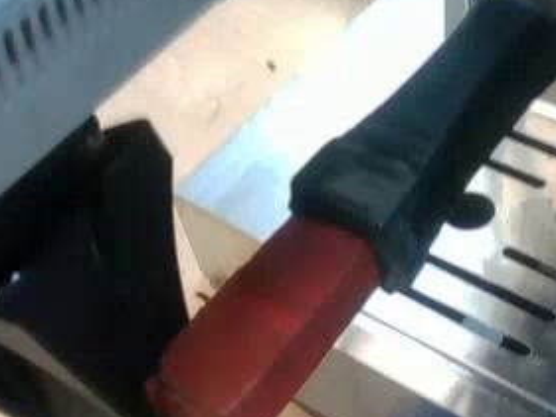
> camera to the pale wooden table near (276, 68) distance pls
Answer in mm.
roughly 581 millimetres
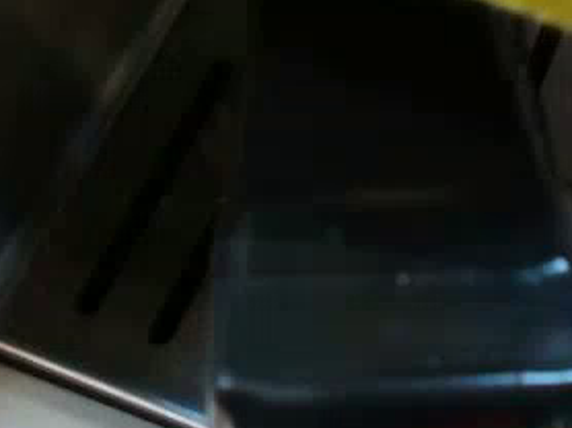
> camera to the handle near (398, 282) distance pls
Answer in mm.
roughly 79 millimetres
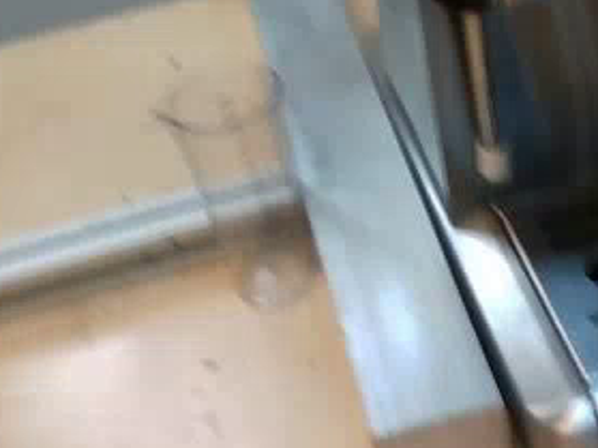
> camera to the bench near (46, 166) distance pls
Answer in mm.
roughly 746 millimetres
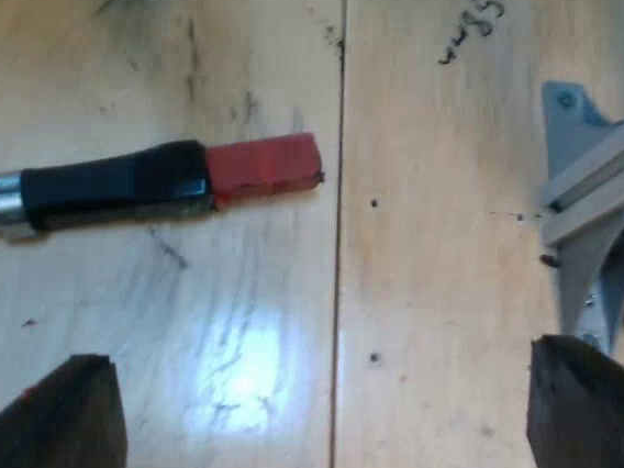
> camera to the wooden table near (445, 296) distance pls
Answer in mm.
roughly 294 millimetres
